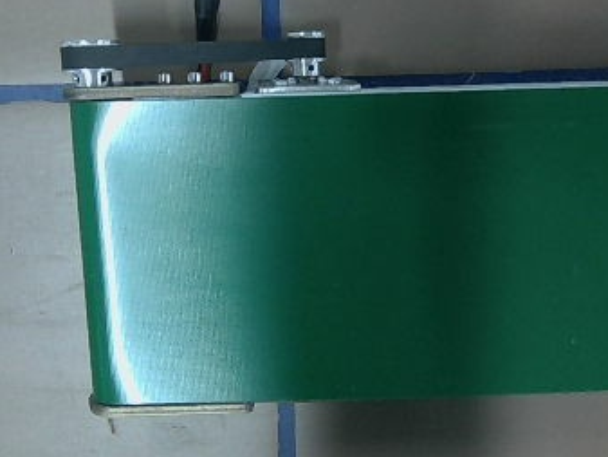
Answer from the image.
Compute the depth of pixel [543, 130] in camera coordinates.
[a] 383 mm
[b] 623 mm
a
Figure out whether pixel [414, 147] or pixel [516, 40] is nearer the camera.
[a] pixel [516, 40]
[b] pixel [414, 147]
b
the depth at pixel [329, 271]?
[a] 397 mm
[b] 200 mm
a
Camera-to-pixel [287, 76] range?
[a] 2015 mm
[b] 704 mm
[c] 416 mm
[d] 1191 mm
c
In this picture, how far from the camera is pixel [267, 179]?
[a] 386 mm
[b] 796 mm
a
